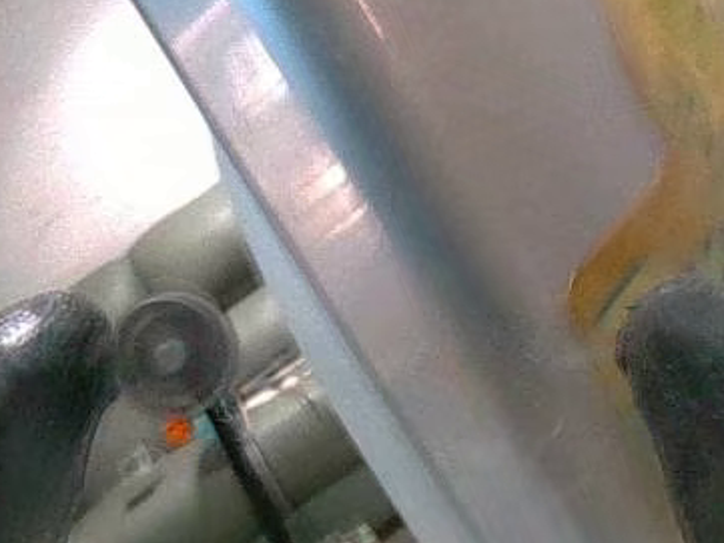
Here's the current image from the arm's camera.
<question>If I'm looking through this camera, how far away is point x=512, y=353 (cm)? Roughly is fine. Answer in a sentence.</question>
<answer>Along the camera's viewing axis, point x=512, y=353 is 14 centimeters out.</answer>
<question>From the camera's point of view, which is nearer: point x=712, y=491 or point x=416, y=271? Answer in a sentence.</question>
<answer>When point x=712, y=491 and point x=416, y=271 are compared by distance to the camera, the closer is point x=712, y=491.</answer>
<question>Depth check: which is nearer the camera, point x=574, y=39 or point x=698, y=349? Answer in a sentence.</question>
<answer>Between point x=698, y=349 and point x=574, y=39, the nearer to the camera turns out to be point x=698, y=349.</answer>
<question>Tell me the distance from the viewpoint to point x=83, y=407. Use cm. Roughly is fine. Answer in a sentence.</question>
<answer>Relative to the camera, point x=83, y=407 sits at a depth of 9 centimeters.</answer>
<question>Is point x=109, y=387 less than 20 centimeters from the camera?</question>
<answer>yes</answer>
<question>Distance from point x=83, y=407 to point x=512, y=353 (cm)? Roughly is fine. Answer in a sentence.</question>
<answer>Between point x=512, y=353 and point x=83, y=407, the distance is 7 centimeters.</answer>
